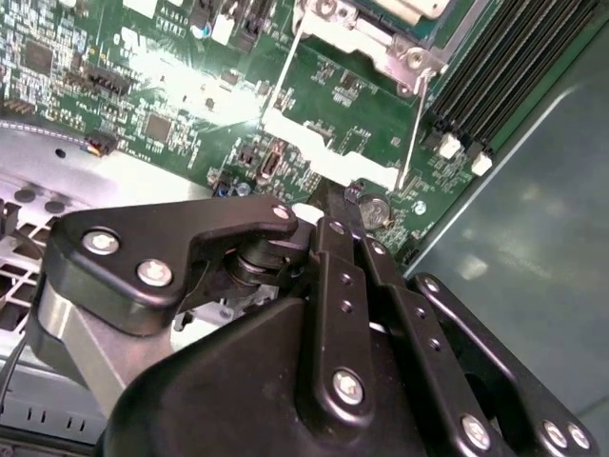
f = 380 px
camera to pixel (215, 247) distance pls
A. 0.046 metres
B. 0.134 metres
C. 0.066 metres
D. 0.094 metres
D
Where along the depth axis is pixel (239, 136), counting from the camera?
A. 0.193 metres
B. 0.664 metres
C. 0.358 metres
A
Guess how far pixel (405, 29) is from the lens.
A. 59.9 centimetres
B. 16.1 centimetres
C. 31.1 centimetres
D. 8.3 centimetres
B
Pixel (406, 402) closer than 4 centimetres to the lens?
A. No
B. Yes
A
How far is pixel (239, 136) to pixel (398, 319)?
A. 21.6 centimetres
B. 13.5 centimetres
B
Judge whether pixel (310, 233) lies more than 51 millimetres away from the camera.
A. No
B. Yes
B
